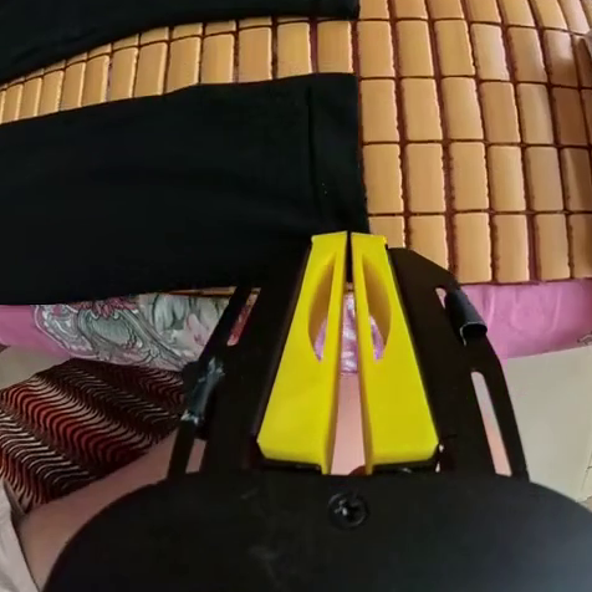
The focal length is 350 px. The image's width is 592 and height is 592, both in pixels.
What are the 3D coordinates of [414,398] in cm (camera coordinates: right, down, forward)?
(2.4, 2.2, 6.8)

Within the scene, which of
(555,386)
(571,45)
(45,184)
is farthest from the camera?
(555,386)

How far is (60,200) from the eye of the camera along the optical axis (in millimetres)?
200

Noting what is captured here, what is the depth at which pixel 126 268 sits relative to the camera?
0.198 metres

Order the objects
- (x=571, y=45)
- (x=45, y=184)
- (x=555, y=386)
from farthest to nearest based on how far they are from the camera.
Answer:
(x=555, y=386) > (x=45, y=184) > (x=571, y=45)

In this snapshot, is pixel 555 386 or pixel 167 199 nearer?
pixel 167 199

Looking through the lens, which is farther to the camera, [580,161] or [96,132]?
[96,132]

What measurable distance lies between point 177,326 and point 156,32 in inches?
7.36

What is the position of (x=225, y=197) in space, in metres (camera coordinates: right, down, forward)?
(-0.038, -0.051, 0.179)

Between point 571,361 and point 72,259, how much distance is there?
3.008ft

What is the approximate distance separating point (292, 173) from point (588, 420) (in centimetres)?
97.4

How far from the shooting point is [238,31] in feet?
0.554

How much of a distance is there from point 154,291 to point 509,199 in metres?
0.208

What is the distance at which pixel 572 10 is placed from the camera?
12.4 centimetres

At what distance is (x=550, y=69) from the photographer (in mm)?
137

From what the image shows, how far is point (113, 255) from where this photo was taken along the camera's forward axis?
0.198 metres

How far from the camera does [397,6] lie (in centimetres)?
14.9

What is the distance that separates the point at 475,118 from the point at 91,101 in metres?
0.242

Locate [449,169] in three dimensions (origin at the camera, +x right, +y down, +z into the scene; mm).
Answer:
(80, -65, 161)

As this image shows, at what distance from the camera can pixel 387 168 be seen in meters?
0.167

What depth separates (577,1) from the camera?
12.2 cm

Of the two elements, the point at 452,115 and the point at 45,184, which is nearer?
the point at 452,115

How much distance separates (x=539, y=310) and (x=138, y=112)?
26.6cm
